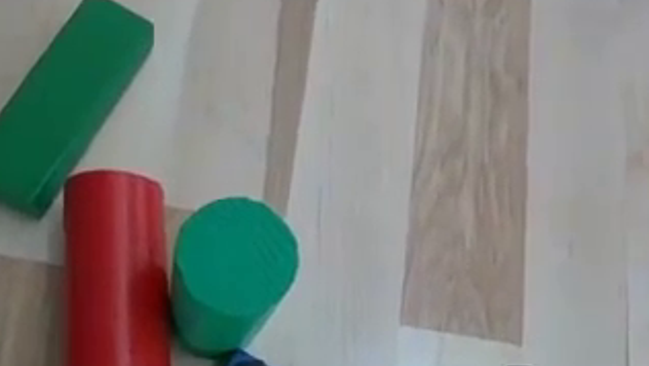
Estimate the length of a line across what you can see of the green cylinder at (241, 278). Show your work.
Actual size: about 2.8 cm
Edge pixels: (172, 274), (291, 281)
Size in pixels = sqrt((291 - 172)^2 + (281 - 274)^2) = 119 px
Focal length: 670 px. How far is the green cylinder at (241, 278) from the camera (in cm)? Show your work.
Distance from the camera = focal length * actual size / size in pixels = 670 * 2.8 / 119 = 15.8 cm
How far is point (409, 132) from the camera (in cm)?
25.0
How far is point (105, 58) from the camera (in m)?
0.214
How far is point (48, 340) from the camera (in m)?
0.199
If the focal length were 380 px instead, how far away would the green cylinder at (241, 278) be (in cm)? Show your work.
Distance from the camera = focal length * actual size / size in pixels = 380 * 2.8 / 119 = 8.9 cm
